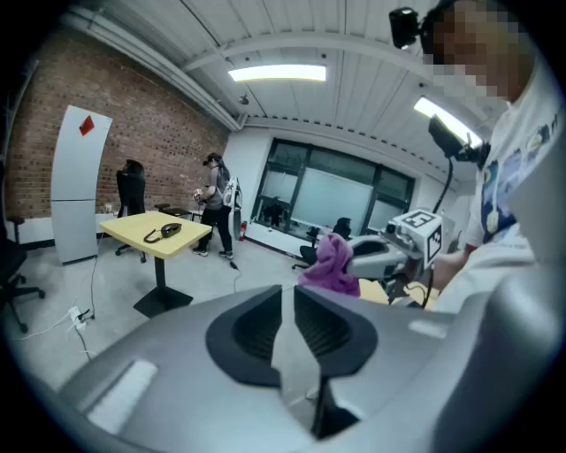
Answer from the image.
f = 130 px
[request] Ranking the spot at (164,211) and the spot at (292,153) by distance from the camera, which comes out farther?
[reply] Farther: the spot at (292,153)
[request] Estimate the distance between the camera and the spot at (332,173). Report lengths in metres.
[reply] I'd estimate 2.72m.
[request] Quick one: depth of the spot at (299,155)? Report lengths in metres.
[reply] I'd say 2.86m.
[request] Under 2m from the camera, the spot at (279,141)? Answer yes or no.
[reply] No
